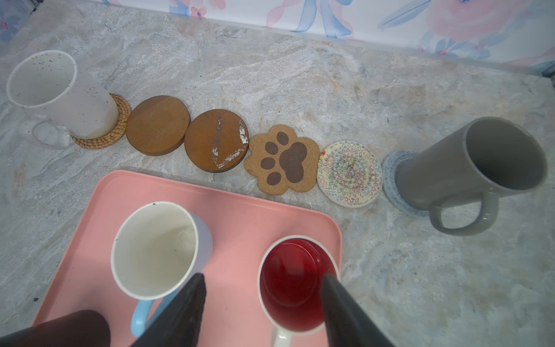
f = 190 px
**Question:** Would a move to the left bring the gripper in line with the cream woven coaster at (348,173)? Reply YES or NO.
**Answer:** NO

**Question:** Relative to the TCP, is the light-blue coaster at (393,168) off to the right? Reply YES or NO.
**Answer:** YES

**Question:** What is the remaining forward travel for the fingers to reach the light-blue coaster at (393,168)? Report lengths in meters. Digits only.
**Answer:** 0.233

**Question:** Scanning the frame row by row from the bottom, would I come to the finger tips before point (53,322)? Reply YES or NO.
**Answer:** NO

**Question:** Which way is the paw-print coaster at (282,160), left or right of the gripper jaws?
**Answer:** right

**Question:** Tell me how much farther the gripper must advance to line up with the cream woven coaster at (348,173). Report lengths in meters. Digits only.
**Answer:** 0.227

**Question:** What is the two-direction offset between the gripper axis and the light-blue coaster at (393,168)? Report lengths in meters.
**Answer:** 0.212 right, 0.050 down

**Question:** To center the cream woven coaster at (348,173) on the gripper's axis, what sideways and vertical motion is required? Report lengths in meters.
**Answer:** 0.136 right, 0.055 down

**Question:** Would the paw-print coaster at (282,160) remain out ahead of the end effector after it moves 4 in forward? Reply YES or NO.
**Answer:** YES

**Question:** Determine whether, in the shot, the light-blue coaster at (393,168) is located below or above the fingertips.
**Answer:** above

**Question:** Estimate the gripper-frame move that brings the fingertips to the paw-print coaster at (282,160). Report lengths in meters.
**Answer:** 0.027 right, 0.042 down, 0.244 forward

